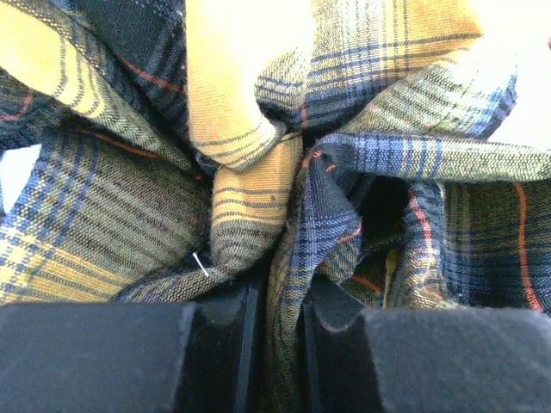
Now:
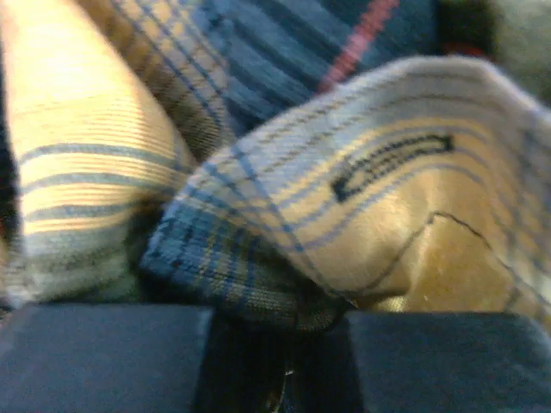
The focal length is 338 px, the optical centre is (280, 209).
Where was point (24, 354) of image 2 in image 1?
on the gripper
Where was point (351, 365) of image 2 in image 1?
on the gripper
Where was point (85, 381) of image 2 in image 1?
on the gripper
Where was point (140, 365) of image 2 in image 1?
on the gripper
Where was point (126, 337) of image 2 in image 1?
on the gripper
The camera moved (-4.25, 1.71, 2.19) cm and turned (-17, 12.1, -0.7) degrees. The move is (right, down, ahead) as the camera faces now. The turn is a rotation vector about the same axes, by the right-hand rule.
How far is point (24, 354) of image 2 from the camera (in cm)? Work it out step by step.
Same point in image 1: it moves with the camera, so can't triangulate
Estimated depth ≈ 3.1 cm
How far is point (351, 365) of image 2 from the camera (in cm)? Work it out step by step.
Same point in image 1: it moves with the camera, so can't triangulate
Estimated depth ≈ 3.5 cm
